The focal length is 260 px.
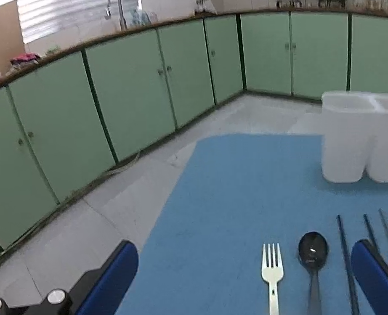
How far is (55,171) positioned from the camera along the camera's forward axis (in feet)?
3.985

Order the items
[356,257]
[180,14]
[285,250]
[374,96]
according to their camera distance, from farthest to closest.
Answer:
[180,14] > [374,96] > [285,250] > [356,257]

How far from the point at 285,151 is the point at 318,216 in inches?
6.82

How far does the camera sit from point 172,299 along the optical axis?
9.76 inches

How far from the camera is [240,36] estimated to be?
2037 millimetres

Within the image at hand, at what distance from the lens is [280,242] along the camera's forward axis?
28.1 cm

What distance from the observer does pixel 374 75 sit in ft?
4.647

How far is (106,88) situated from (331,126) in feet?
4.155

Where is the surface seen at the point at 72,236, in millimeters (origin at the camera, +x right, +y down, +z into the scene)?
(-614, 366, 1128)

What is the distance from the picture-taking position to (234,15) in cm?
193.9

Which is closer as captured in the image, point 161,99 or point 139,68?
point 139,68

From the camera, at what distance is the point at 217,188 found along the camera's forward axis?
39.8cm

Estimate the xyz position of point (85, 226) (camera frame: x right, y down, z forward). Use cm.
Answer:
(-55.5, 32.5, 117.7)

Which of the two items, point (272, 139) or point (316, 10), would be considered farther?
point (316, 10)

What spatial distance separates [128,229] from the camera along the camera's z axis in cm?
110.5

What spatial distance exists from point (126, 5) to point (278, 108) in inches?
58.73

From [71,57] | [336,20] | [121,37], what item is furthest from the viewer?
[336,20]

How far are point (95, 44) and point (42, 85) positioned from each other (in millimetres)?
350

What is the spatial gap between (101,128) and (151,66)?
1.561 feet

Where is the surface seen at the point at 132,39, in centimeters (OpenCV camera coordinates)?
(-37.6, -67.2, 135.0)

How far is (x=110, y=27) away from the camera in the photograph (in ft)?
5.718

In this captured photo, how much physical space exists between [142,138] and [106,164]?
28.5 centimetres

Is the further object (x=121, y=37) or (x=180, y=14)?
(x=180, y=14)
